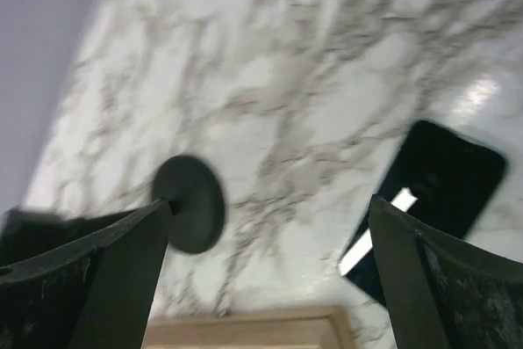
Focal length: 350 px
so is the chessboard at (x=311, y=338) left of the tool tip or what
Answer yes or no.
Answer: No.
